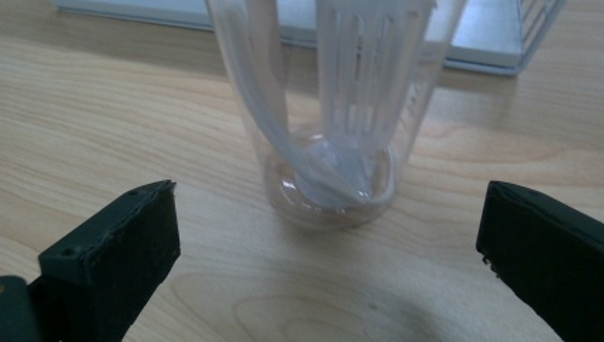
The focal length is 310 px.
The camera's distance to the spot at 124,17 comes out to 10.8 inches.
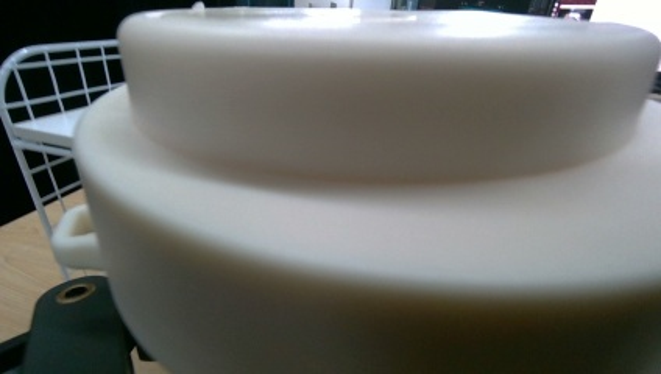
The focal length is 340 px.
The camera's distance to the spot at 24,254 comes out to 16.8 inches.
